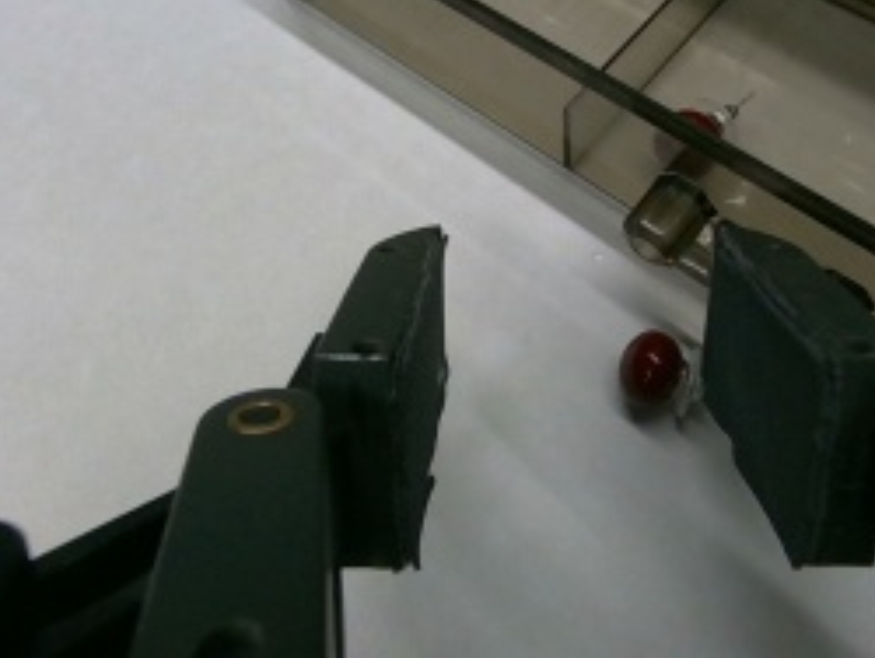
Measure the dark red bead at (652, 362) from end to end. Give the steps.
True span: about 1.1 cm
Endpoints: (652, 330), (652, 404)
Span in pixels = 404 - 330 = 74 px
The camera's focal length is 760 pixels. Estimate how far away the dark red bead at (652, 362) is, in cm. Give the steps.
Distance = focal length * true span / span in pixels = 760 * 1.1 / 74 = 11.3 cm
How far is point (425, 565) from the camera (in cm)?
10.5
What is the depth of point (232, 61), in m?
0.155
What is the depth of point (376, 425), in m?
0.064
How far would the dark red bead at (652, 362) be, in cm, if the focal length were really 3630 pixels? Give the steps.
Distance = focal length * true span / span in pixels = 3630 * 1.1 / 74 = 54.0 cm
